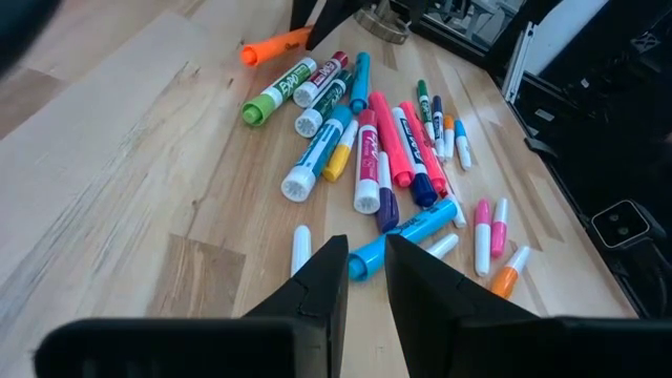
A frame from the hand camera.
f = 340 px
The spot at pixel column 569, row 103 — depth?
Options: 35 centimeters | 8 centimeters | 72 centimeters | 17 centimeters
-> 72 centimeters
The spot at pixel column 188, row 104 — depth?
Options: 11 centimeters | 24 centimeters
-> 24 centimeters
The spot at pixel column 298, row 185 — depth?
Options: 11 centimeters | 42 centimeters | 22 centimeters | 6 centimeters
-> 22 centimeters
